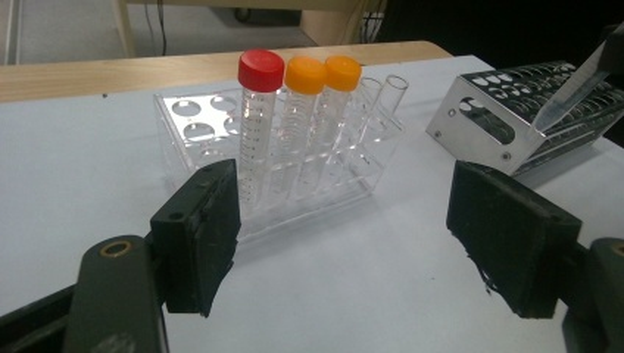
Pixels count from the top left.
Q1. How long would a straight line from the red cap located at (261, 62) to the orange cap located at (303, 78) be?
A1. 24 mm.

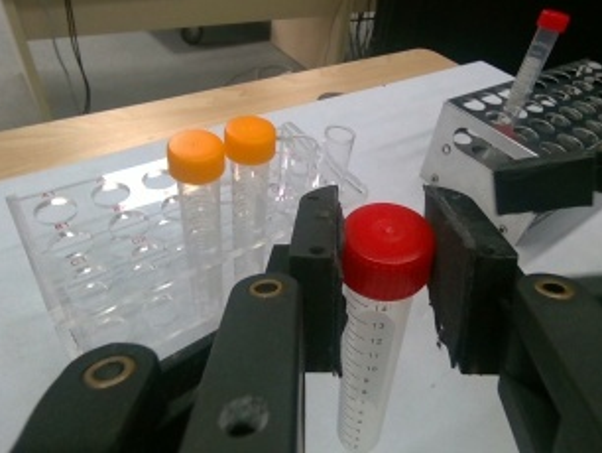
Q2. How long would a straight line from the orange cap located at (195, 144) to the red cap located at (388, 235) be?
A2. 97 mm.

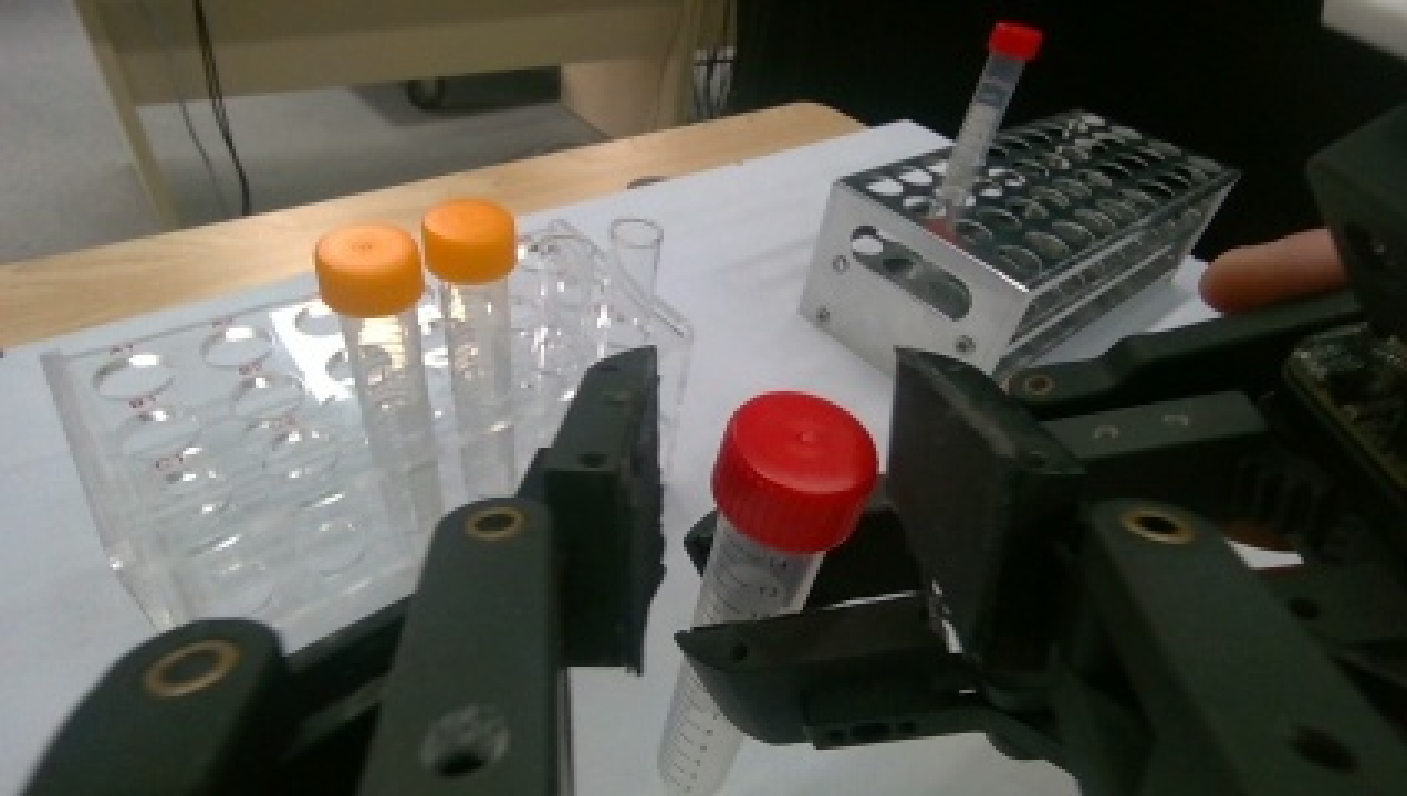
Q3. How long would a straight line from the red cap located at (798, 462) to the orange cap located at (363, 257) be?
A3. 106 mm.

